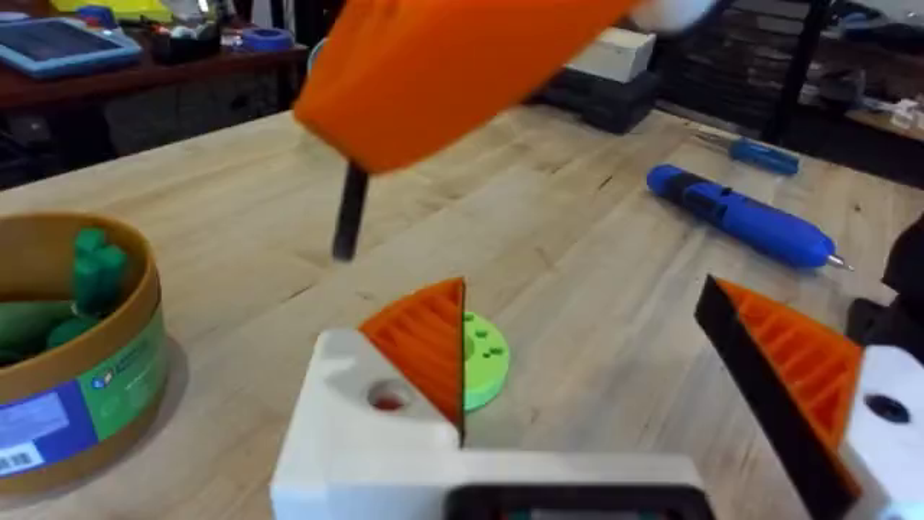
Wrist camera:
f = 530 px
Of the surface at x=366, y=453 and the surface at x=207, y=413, the surface at x=207, y=413 is lower.
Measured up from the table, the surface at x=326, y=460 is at 8 inches.
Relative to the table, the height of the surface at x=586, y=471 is 9 inches.
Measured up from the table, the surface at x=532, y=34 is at 10 inches.
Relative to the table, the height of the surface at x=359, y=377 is 8 inches.
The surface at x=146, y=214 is 0 inches above the table.
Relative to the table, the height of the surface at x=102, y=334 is 4 inches.
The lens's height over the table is 11 inches.
